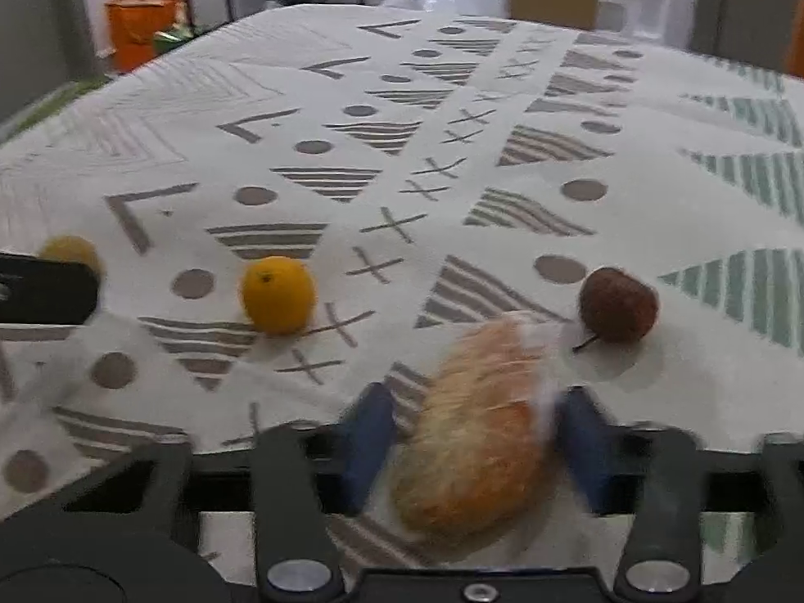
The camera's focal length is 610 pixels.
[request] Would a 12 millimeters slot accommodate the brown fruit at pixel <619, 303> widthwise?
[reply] no
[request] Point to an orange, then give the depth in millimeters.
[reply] <277, 294>, 185 millimeters
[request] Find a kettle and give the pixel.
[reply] No kettle in view, so I can't say.
